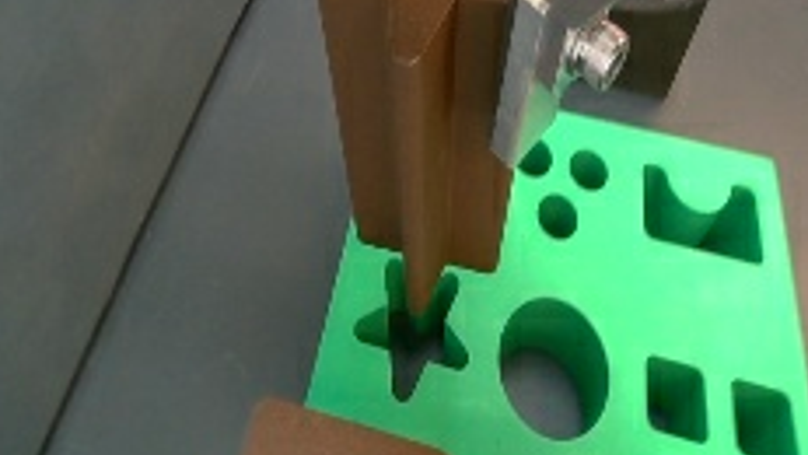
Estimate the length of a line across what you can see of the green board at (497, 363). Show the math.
True span: about 24.1 cm
Edges: (307, 393), (795, 317)
Apparent span = sqrt((795 - 307)^2 + (393 - 317)^2) = 494 px
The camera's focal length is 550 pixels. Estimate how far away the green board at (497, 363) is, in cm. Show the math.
Distance from the camera = focal length * true span / apparent span = 550 * 24.1 / 494 = 26.8 cm
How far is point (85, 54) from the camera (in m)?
0.341
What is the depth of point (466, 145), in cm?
14.5
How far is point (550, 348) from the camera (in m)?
0.304
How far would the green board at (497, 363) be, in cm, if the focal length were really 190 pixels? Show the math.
Distance from the camera = focal length * true span / apparent span = 190 * 24.1 / 494 = 9.3 cm
